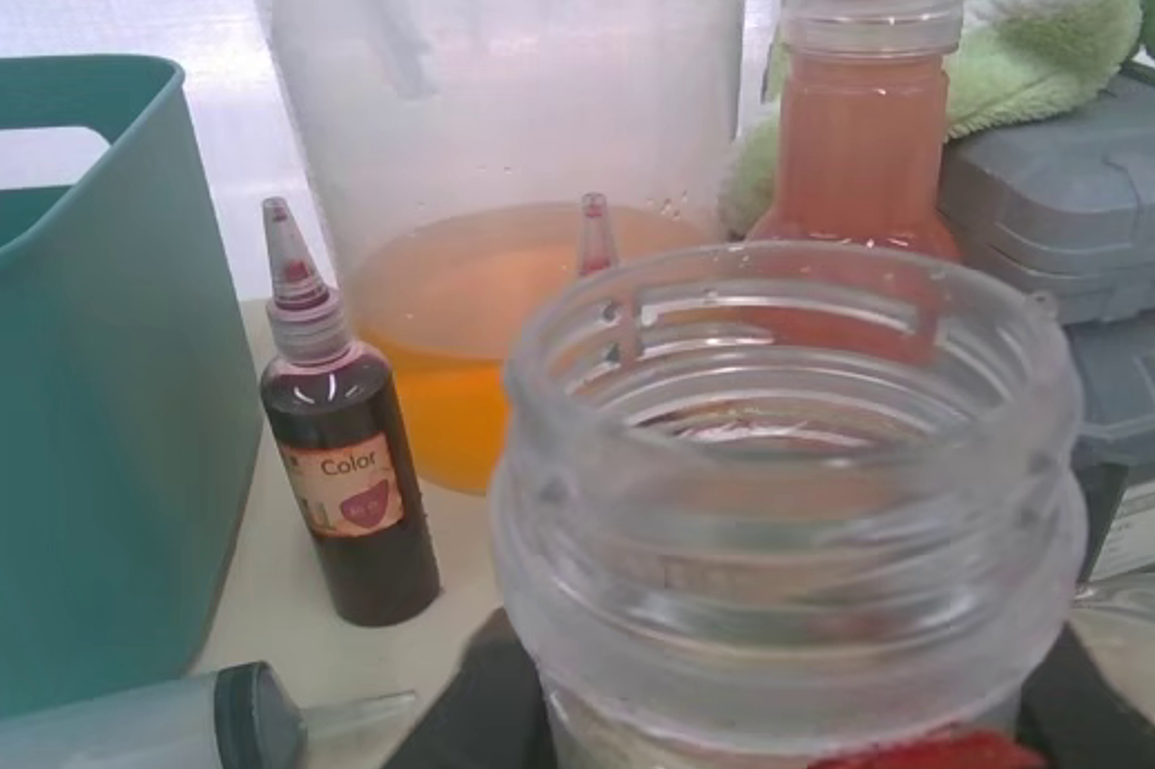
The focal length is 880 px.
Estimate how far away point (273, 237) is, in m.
0.235
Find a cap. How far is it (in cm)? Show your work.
Location: (850, 18)
Endpoints: (783, 20), (962, 20)
Span in the image = 962 − 783 = 179 px
Physical span ≈ 4.0 cm
Distance = focal length × physical span / span in the image = 880 × 4.0 / 179 = 19.7 cm
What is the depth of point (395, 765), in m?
0.062
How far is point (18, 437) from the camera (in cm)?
19.5
